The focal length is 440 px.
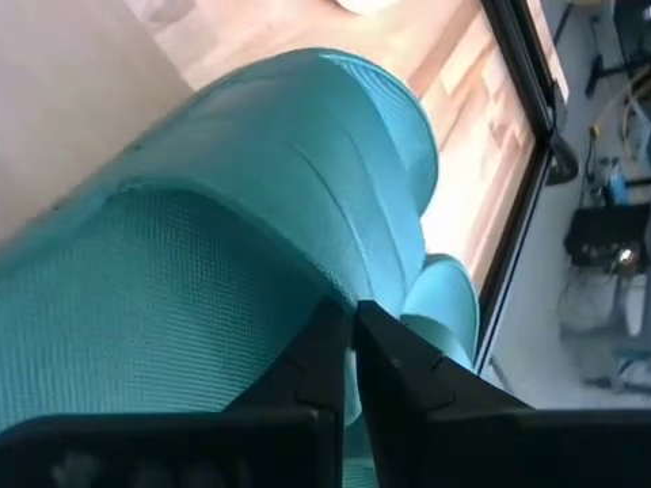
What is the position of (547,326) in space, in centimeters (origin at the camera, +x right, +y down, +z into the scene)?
(136.9, 50.6, 275.8)

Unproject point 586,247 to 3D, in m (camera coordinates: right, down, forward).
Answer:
(1.776, 0.022, 3.039)

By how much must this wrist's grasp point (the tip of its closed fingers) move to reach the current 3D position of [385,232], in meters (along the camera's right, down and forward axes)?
(0.010, -0.021, 0.024)

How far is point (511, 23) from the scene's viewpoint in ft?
1.645

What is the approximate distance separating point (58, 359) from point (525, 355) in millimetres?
2726

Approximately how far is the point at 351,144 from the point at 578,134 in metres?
3.797

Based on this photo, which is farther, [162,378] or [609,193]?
[609,193]

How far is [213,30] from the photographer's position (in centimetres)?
23.8

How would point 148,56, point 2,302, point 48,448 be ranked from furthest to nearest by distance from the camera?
point 148,56, point 2,302, point 48,448

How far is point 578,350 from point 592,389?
0.470m

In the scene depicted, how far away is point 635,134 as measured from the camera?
412.8 centimetres

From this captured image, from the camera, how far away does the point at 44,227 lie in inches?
5.03

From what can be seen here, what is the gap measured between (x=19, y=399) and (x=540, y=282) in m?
2.977

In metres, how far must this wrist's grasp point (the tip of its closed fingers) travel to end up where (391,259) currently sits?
0.029

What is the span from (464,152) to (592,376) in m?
3.424

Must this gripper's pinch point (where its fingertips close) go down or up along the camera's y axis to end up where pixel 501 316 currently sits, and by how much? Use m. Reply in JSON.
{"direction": "down", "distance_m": 0.051}

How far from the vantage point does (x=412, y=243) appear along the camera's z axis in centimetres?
14.6

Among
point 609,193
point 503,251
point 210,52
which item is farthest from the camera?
point 609,193

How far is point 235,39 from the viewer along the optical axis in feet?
0.812

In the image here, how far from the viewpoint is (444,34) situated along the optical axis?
42.1 centimetres

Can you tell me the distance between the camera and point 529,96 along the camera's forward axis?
1.785 ft

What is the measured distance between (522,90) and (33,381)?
575 mm

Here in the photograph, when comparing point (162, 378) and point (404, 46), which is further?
point (404, 46)

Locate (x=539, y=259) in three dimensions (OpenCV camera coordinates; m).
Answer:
(1.310, 0.094, 2.742)

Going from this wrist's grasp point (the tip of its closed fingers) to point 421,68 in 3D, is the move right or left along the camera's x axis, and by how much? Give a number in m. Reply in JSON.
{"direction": "right", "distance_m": 0.075}

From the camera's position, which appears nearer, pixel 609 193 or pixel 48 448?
pixel 48 448

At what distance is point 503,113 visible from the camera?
0.509 m
